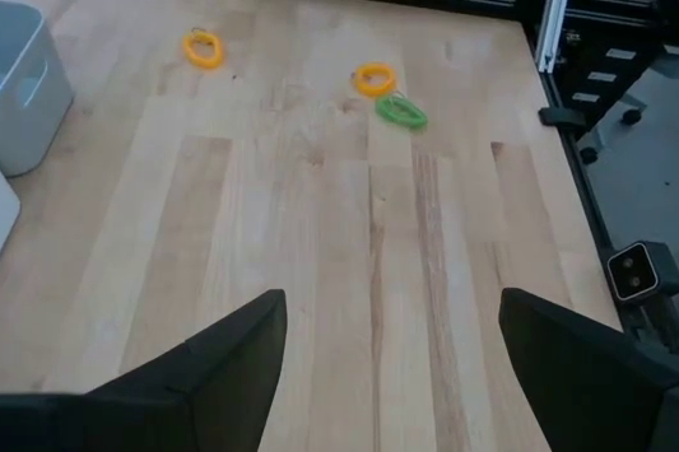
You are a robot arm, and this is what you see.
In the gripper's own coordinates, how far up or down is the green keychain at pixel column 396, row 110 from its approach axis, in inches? 1 inch up.
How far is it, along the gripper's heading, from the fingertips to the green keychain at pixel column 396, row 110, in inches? 15 inches.
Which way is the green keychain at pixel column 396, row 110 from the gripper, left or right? Right.
